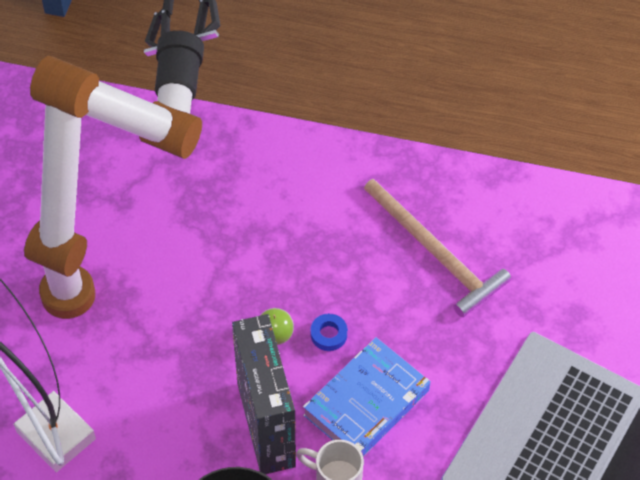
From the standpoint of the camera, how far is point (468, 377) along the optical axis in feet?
8.008

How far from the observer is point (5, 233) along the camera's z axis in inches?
101.72

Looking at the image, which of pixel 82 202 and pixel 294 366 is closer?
pixel 294 366

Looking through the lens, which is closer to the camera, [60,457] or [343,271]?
[60,457]

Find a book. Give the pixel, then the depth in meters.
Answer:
(367, 397), 2.383 meters

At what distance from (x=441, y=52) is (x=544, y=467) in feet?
4.934

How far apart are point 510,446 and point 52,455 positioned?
71.5 cm

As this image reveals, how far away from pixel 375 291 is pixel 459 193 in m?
0.253

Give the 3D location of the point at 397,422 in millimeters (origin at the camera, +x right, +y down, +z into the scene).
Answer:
(125, 294, 2395)

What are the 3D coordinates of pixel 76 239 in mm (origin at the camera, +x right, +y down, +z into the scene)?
(-386, -1, 2358)

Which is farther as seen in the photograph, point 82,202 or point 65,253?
point 82,202

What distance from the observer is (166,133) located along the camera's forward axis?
2.304 metres

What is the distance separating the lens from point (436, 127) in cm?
348.5

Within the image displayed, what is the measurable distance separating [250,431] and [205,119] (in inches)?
25.30

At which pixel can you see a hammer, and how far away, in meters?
[441,253], 2.540 meters

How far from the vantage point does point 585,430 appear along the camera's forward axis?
2.378 meters

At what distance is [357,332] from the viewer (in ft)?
8.151

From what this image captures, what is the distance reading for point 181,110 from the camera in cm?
233.2

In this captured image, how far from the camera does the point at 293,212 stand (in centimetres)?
261.2
